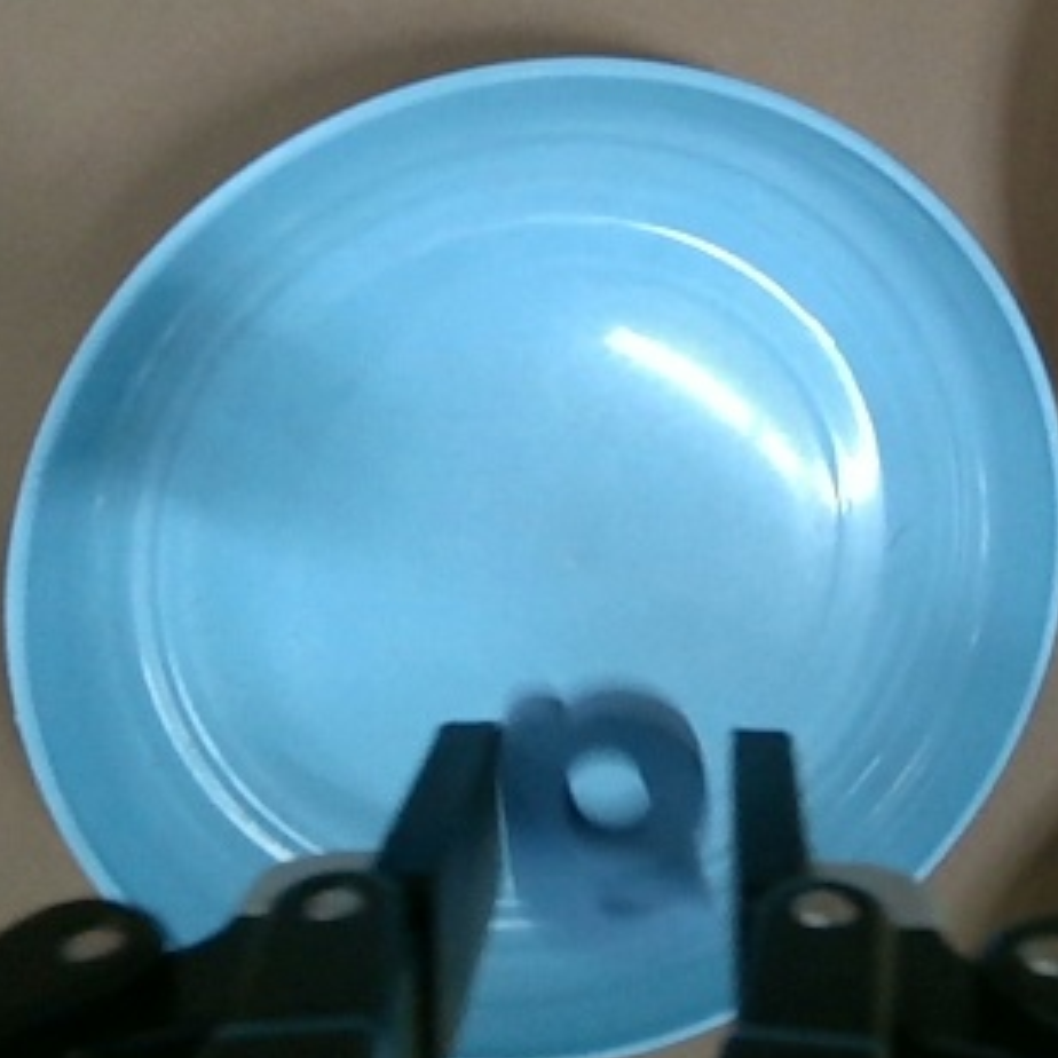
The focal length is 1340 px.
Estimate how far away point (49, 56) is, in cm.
22.4
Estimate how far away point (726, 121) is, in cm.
23.6
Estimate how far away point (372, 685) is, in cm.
25.6
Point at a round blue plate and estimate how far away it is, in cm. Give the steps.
Pixel: (575, 376)
Endpoints: (86, 337), (1005, 757)
Span in the image = sqrt((1005 - 86)^2 + (757 - 337)^2) = 1010 px
Physical span ≈ 19.6 cm
Depth = focal length * physical span / span in the image = 1340 * 19.6 / 1010 = 26.0 cm
